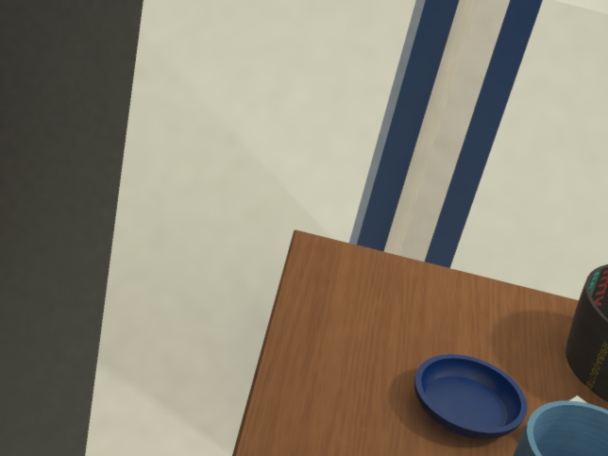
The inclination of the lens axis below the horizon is 31 degrees.
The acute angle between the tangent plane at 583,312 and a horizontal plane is 87 degrees.
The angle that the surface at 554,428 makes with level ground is 90 degrees.
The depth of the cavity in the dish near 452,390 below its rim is 0.010 m.
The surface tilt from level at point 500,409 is 1 degree.
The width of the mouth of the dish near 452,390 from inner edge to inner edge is 0.063 m.
